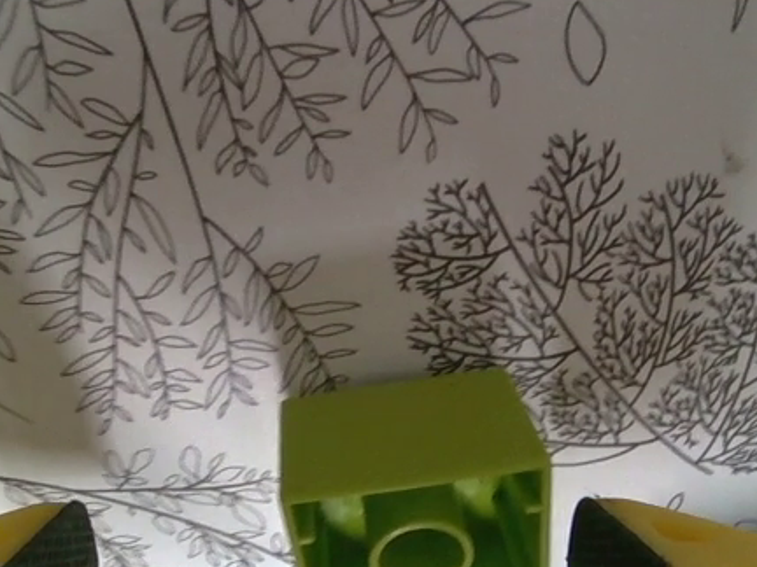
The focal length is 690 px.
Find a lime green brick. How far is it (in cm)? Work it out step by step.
Location: (417, 510)
Edges: (290, 536), (547, 536)
Span in the image = 547 - 290 = 257 px
Actual span: about 3.1 cm
Distance = focal length * actual span / span in the image = 690 * 3.1 / 257 = 8.3 cm
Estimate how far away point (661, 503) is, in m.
0.11
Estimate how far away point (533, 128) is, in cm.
8.3
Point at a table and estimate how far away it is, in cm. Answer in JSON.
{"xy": [277, 125], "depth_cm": 8.1}
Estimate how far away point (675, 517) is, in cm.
8.2
